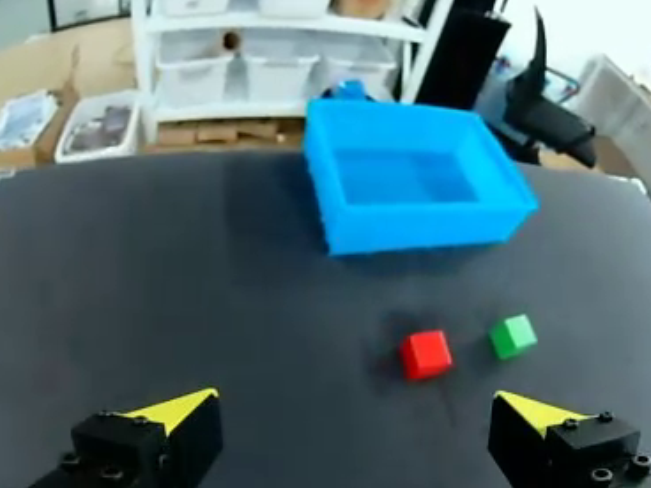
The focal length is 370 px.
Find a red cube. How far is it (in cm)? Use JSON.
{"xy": [428, 358], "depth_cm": 28.8}
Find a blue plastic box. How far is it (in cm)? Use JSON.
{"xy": [407, 175], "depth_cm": 44.9}
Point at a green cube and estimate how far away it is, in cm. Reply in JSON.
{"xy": [513, 335], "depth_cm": 31.9}
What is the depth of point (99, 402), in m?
0.221
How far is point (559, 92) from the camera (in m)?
1.709
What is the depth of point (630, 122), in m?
2.306
